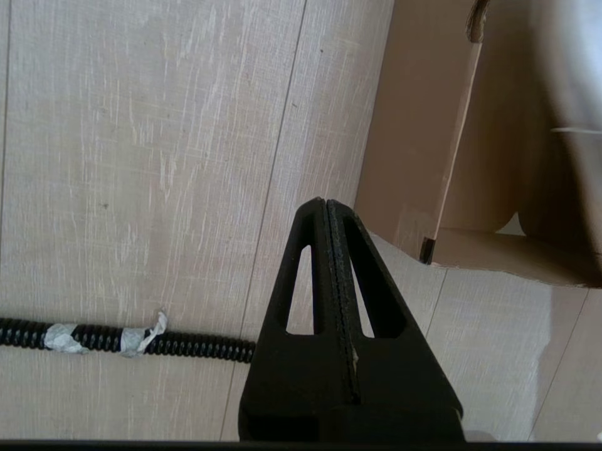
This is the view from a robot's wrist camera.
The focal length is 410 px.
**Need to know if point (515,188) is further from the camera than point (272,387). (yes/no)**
Yes.

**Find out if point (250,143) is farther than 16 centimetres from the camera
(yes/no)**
Yes.

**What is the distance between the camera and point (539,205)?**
42.0 centimetres.

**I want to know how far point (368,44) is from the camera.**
33.8 centimetres.

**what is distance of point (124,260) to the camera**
33.6 centimetres.

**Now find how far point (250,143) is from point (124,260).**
14.5 centimetres.

